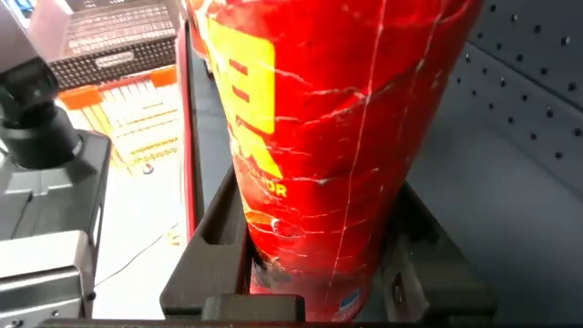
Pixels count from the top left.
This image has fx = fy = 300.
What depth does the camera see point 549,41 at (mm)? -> 233
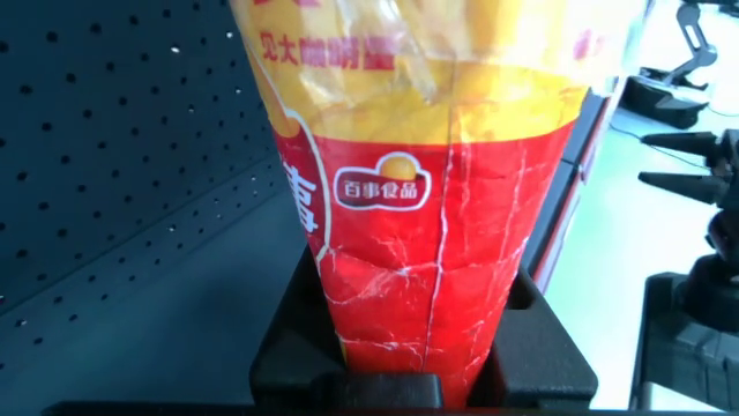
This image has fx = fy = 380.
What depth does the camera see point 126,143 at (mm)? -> 275
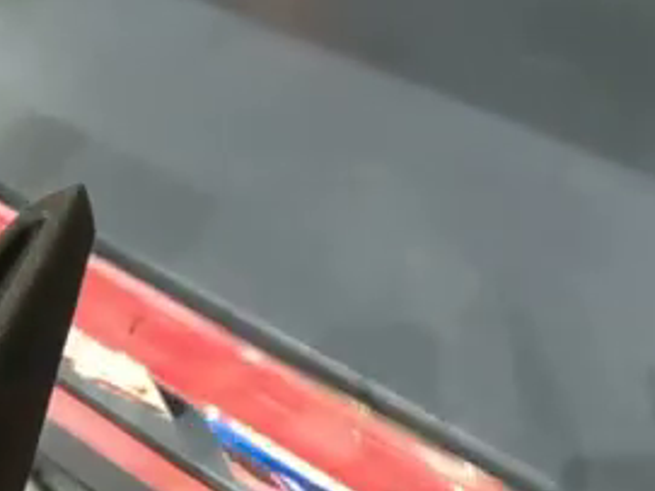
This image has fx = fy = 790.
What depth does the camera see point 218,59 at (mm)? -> 373
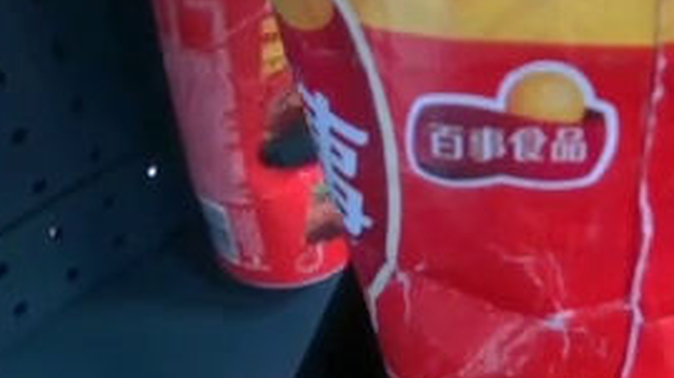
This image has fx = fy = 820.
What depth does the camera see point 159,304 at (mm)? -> 368
